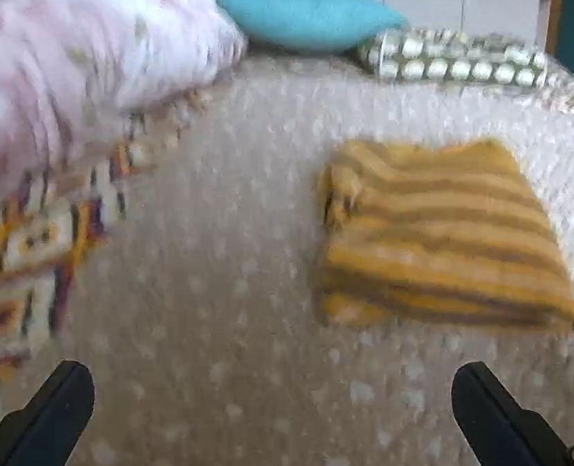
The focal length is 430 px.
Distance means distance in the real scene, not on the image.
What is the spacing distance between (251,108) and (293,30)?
0.282 metres

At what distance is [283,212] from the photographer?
0.433 m

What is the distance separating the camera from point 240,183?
48.0cm

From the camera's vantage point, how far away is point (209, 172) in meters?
0.502

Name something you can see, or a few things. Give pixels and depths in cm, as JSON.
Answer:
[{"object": "beige quilted bed", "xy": [250, 400], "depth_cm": 25.2}, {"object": "teal pillow", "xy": [305, 17], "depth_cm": 81.5}, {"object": "spotted green bolster", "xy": [457, 65], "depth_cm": 78.8}]

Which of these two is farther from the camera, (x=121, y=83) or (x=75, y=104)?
(x=121, y=83)

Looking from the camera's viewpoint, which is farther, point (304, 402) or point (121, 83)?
point (121, 83)

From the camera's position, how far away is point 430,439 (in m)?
0.226

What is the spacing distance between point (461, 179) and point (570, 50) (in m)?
3.200

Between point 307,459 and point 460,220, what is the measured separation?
0.217 meters

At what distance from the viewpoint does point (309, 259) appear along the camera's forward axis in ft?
1.225

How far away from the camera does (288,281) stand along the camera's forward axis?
1.150ft

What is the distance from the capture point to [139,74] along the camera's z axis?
589mm

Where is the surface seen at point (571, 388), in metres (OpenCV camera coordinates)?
(0.209, 0.112, 0.244)

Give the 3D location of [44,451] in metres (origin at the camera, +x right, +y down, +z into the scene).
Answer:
(-0.051, 0.046, 0.071)

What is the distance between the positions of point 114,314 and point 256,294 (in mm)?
116

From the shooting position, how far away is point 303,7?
80.8 cm
